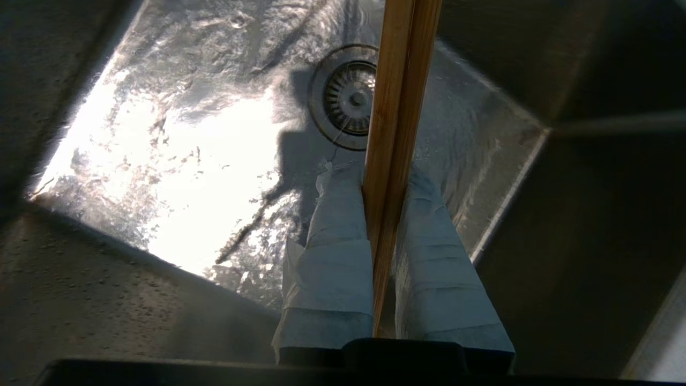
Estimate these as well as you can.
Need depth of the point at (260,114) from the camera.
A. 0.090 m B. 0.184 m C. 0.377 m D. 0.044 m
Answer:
C. 0.377 m
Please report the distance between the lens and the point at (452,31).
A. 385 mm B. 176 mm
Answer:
A. 385 mm
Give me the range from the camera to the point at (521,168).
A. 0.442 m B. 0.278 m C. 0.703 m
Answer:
A. 0.442 m
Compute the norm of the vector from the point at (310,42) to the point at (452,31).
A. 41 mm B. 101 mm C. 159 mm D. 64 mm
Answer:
C. 159 mm
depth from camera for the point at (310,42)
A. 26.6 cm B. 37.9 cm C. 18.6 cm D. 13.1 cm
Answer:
B. 37.9 cm
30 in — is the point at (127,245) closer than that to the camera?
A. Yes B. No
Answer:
A. Yes
